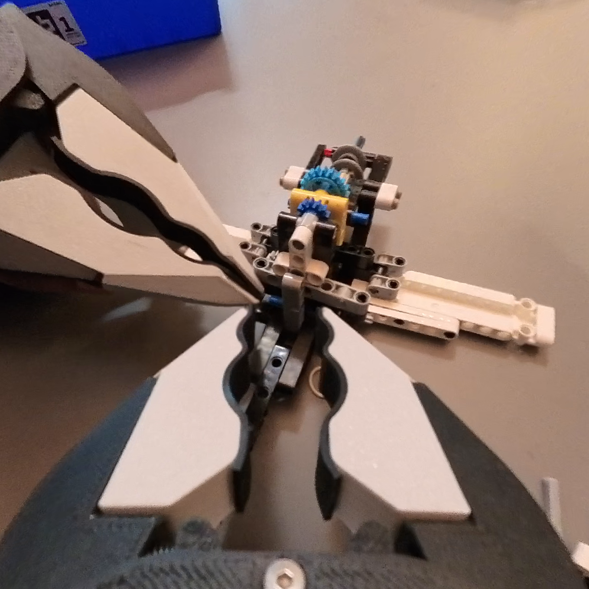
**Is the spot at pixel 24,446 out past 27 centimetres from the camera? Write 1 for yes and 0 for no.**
0

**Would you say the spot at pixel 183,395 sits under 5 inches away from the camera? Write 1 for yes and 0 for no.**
1

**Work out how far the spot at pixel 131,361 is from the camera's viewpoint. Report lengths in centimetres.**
18.1

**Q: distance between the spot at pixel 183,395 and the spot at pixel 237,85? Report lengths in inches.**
11.3

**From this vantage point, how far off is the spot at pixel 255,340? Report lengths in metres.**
0.178

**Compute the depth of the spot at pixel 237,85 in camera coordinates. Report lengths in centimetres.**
30.0

